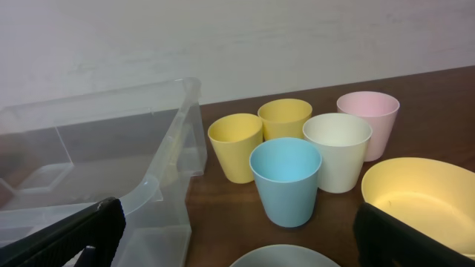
If this photo were mirrored horizontally, on which side of the gripper would the blue cup appear, right or left? Answer: left
If you push the yellow bowl at (419, 188) toward the centre of the photo, on which side of it are you, right or left? Answer: right
